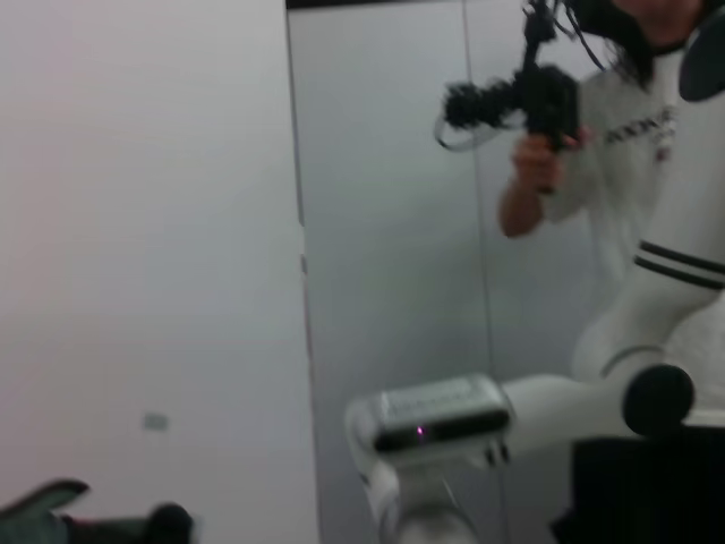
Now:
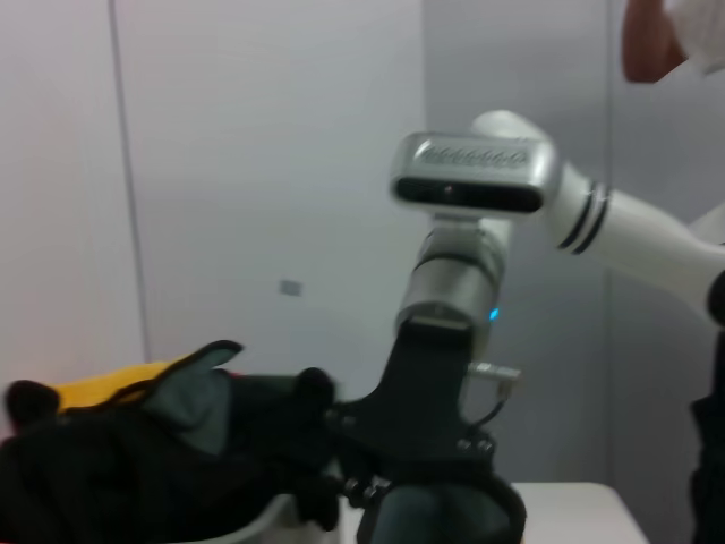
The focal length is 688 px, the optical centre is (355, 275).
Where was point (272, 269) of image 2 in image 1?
[134, 402]
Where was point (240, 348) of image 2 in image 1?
[85, 487]
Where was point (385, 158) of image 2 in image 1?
[259, 282]
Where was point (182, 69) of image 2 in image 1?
[43, 194]
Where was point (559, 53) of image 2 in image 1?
[430, 195]
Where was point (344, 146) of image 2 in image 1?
[216, 271]
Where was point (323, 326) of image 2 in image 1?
[191, 465]
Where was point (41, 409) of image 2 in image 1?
out of view
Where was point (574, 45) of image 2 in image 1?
[444, 188]
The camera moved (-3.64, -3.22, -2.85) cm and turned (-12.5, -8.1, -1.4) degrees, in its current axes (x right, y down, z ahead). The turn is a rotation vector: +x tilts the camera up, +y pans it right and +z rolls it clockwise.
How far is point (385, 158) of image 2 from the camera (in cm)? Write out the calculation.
Match in image 1: (259, 282)
Lens distortion: small
Corrected for the turn = (259, 282) rotated by (12.5, 8.1, 1.4) degrees = (358, 129)
Parallax in y = 129 - 158 = -29 px
Pixels from centre = 129 - 275 = -146 px
Depth = (focal length * move down - pixels from centre * move ahead) / parallax = (688 * (-3.22) - (-146) * (-2.85)) / (-29) = (-2215.36 - 416.1) / (-29) = -2631.46 / (-29) = 90.7 cm
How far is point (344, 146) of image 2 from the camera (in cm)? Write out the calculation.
Match in image 1: (216, 271)
Lens distortion: small
Corrected for the turn = (216, 271) rotated by (12.5, 8.1, 1.4) degrees = (315, 117)
Parallax in x = 315 - 344 = -29 px
Pixels from centre = 315 - 355 = -40 px
Depth = (focal length * move right - pixels from centre * move ahead) / parallax = (688 * (-3.64) - (-40) * (-2.85)) / (-29) = (-2504.32 - 114) / (-29) = -2618.32 / (-29) = 90.3 cm
